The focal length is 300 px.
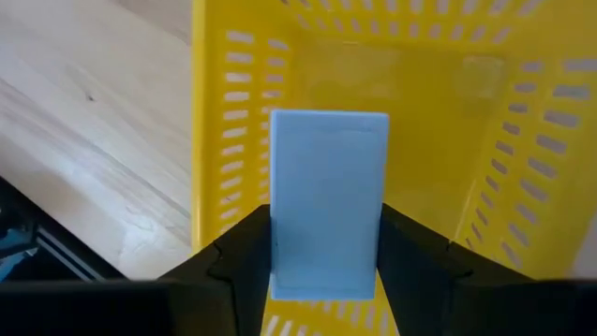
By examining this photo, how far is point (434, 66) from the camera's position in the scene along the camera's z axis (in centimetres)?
12.1

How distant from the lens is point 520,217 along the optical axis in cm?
9.7

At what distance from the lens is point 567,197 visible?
0.082m

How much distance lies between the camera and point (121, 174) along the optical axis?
0.679 feet

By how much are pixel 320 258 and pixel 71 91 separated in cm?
20.9

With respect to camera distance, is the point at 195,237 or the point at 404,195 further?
the point at 404,195

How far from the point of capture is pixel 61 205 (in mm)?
242

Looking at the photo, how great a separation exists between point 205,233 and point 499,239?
0.107m

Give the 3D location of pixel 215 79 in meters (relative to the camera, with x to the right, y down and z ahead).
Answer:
(-0.028, -0.030, 0.102)

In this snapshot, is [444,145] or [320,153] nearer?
[320,153]

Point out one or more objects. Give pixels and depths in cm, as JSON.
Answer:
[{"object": "pale blue block", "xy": [328, 199], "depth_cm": 9.1}, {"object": "yellow tray", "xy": [523, 187], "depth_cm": 9.8}]

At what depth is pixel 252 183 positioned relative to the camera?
0.443ft

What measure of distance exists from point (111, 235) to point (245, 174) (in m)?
0.163

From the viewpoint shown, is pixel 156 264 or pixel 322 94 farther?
pixel 156 264

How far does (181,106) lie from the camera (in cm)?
17.3

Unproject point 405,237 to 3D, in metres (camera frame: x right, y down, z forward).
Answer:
(0.027, 0.018, 0.078)

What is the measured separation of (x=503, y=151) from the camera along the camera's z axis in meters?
0.114
